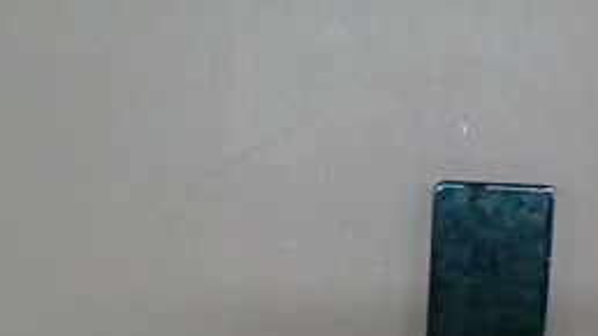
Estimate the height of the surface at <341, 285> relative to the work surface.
0 millimetres
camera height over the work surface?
541 millimetres
